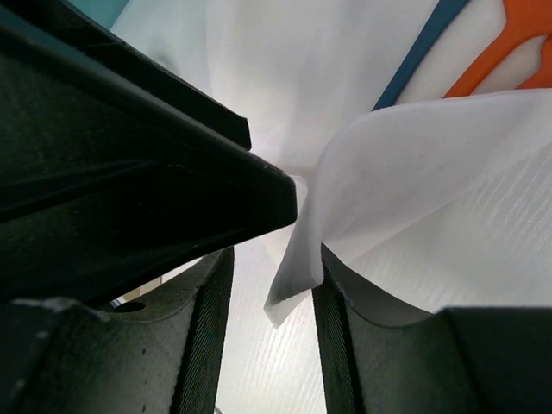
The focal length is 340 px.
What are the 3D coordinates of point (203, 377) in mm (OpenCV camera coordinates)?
(-20, 45, 89)

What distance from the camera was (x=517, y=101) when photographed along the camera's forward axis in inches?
4.75

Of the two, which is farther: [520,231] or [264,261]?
[264,261]

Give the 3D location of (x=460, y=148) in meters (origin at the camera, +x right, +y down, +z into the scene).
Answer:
(0.073, -0.023, 0.134)

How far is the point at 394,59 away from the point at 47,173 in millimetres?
141

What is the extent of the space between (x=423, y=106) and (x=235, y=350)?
0.686 feet

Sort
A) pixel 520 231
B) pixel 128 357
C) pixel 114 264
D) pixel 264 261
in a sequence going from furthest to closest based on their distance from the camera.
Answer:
pixel 264 261 → pixel 520 231 → pixel 114 264 → pixel 128 357

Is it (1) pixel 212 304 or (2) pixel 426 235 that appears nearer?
(1) pixel 212 304

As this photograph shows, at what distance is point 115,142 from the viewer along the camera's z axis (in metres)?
0.063

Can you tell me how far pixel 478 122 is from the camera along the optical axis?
12.8 centimetres

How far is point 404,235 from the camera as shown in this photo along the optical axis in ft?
0.522

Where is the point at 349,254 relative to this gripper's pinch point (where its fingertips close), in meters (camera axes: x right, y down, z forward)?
(0.041, 0.007, 0.027)

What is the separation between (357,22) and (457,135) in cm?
7.0

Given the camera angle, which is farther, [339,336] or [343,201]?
[343,201]

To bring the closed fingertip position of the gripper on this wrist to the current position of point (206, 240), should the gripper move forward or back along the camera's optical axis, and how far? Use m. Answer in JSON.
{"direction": "back", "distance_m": 0.070}

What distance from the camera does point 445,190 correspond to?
14.3 centimetres

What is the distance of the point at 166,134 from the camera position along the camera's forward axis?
66 mm

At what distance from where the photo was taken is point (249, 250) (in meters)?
0.224

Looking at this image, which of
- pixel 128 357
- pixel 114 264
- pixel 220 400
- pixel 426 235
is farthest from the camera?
pixel 220 400

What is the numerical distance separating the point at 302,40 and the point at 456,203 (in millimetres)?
110

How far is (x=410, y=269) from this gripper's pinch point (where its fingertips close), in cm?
6.8

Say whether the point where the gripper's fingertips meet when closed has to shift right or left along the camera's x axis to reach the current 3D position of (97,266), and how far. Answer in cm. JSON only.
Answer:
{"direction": "left", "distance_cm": 3.6}

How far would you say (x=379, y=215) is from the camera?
0.521 feet

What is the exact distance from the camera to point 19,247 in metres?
0.065

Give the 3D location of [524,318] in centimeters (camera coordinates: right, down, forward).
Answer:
(2.5, 1.1, 3.3)

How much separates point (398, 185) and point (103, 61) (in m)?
0.122

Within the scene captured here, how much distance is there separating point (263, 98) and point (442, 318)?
0.575ft
